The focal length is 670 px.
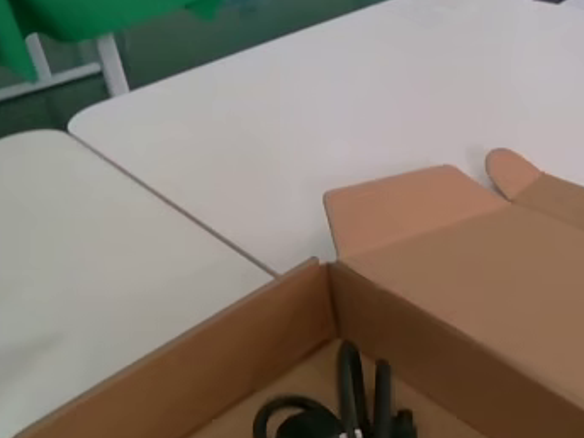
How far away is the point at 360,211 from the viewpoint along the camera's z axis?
403 mm

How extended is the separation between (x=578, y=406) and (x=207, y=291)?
0.816ft

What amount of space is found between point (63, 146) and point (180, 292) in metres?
0.275

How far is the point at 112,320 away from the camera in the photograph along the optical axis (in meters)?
0.423

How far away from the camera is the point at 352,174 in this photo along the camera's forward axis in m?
0.536

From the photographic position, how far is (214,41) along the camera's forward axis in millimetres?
3421

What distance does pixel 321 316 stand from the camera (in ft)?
1.215

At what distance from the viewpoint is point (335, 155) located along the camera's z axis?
1.859ft

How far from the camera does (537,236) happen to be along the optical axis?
40.5cm

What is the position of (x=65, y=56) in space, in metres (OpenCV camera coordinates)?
(-1.066, -0.766, 3.370)

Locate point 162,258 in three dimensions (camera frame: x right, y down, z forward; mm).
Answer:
(-88, 28, 473)

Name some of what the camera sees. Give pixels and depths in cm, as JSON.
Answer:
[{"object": "torn-cornered box", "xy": [170, 396], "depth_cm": 31.9}]

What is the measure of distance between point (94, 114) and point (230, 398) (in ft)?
1.449

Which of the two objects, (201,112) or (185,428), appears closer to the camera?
(185,428)

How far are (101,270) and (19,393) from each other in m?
0.110

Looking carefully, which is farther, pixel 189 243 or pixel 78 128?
pixel 78 128

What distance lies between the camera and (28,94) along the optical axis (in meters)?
3.036

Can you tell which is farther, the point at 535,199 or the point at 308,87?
the point at 308,87
